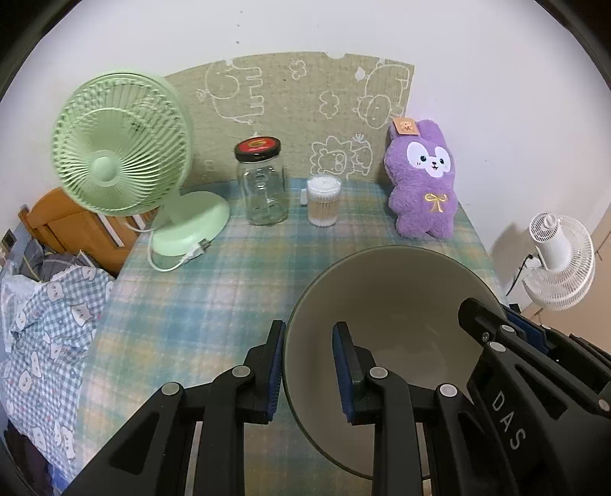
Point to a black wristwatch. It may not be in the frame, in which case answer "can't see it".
can't see it

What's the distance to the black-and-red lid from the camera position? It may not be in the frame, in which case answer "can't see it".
0.299 m

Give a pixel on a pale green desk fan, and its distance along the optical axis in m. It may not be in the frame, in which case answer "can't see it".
(122, 152), 0.173 m

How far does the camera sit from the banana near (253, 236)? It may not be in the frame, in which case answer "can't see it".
can't see it

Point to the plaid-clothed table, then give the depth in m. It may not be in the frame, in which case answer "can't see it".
(214, 290), 0.321 m

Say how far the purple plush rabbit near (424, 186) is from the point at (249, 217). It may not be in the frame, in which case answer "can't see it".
0.295 m

